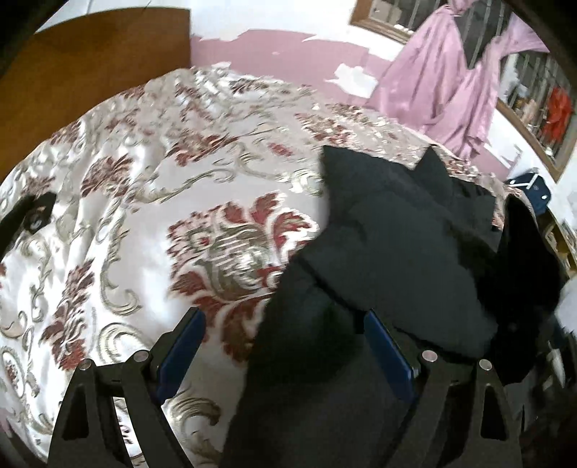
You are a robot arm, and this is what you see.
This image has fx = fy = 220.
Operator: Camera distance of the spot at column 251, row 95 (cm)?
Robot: 70.7
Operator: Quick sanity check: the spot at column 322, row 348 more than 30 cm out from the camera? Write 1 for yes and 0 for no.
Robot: 0
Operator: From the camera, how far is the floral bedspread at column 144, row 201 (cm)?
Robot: 23.7
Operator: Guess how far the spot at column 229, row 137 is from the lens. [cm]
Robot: 37.1
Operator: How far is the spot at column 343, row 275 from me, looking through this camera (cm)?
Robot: 16.6
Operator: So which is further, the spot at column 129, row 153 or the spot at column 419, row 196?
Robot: spot at column 129, row 153
